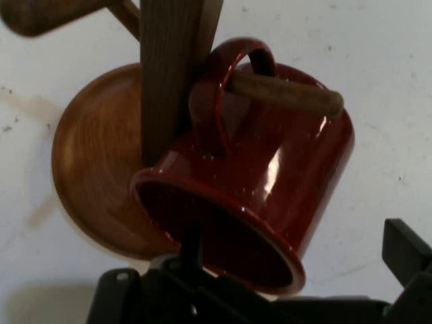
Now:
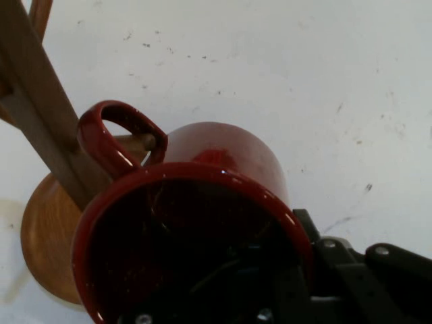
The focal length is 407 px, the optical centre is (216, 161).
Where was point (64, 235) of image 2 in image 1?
[105, 163]
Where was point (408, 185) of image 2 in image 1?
out of view
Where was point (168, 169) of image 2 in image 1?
moved
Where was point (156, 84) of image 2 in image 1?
[257, 11]
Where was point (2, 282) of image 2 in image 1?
[15, 193]
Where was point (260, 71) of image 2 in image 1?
[383, 39]
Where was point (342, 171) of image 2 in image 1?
out of view
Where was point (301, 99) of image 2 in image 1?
[421, 91]
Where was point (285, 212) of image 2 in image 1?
on the gripper
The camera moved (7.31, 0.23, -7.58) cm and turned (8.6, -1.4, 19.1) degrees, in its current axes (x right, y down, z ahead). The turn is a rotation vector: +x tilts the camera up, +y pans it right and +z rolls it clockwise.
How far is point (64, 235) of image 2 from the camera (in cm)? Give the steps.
In image 1: (105, 163)
Lens distortion: small
With the camera's turn undone = (105, 163) rotated by (-8.6, 1.4, -19.1) degrees = (131, 259)
Disparity in x = 131 - 64 = 67 px
Pixels from centre = 131 - 216 = -85 px
Depth = (focal length · move right - pixels from centre · move ahead) / disparity = (407 · 7.31 - (-85) · (-7.58)) / 67 = (2975.17 - 644.3) / 67 = 2330.87 / 67 = 34.8 cm
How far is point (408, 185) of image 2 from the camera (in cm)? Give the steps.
In image 1: out of view, so can't triangulate
Depth by eye ≈ 38.3 cm
